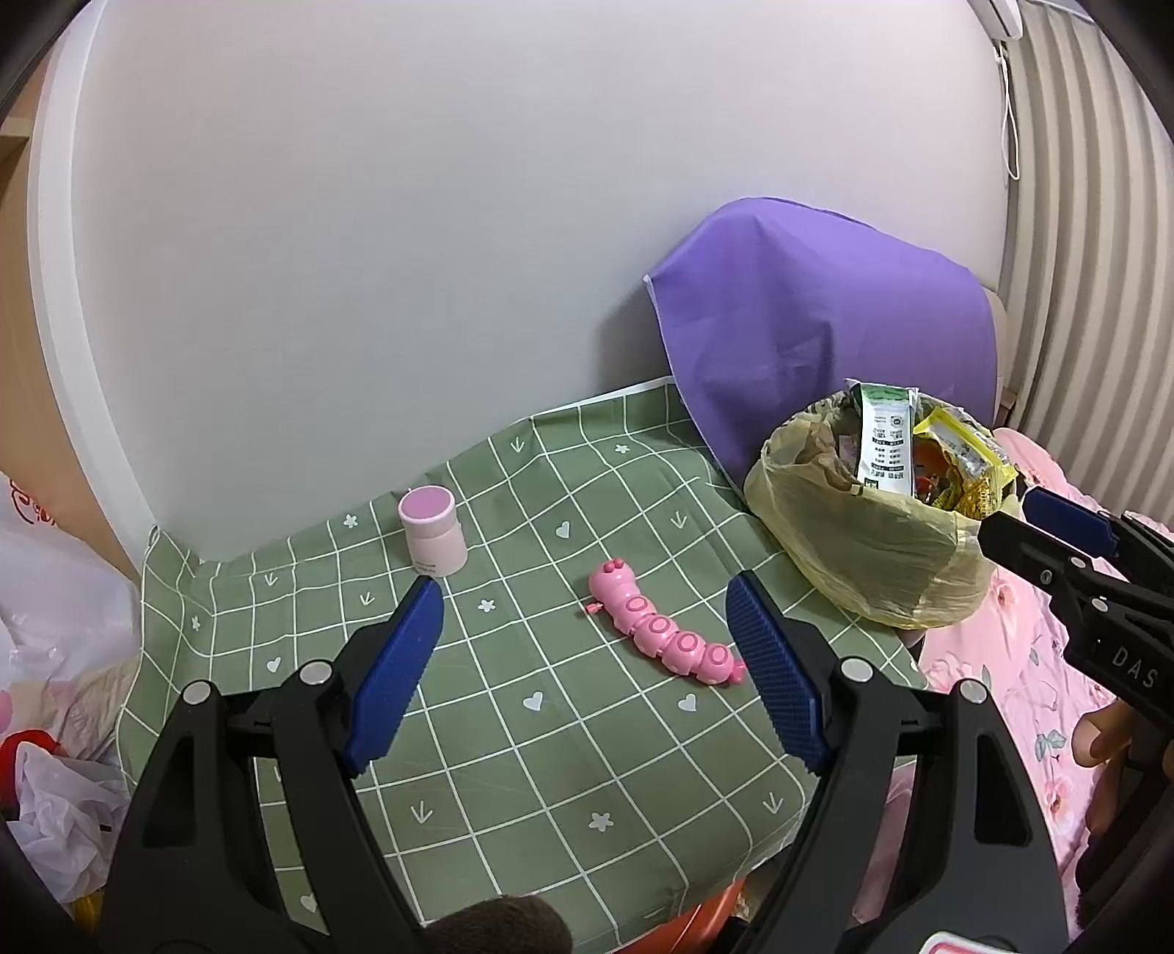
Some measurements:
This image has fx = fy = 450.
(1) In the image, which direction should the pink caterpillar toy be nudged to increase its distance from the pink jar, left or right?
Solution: Right.
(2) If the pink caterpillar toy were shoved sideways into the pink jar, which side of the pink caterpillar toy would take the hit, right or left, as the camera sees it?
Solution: Left.
